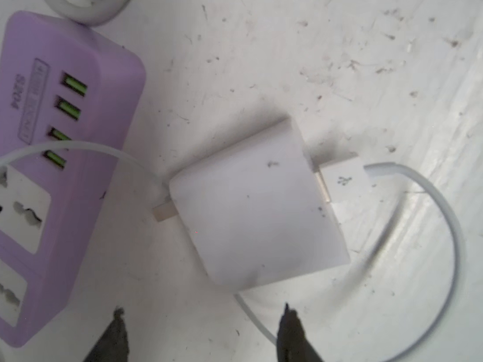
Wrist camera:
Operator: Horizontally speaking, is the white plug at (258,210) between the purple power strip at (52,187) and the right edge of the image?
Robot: yes
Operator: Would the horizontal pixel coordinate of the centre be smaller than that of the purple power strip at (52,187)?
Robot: no
